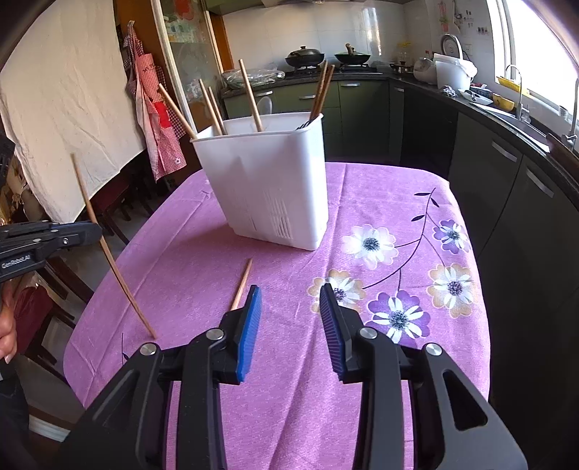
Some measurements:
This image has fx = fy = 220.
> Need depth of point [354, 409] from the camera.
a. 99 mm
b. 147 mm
b
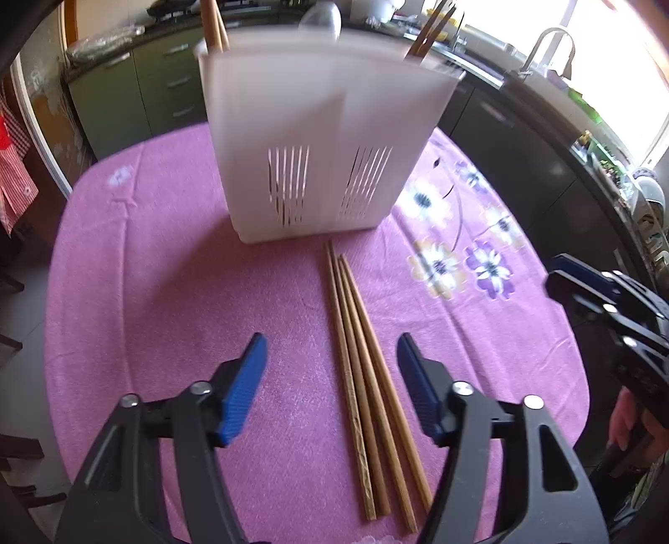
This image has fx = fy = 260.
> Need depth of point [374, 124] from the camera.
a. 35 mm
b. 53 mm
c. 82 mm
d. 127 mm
d
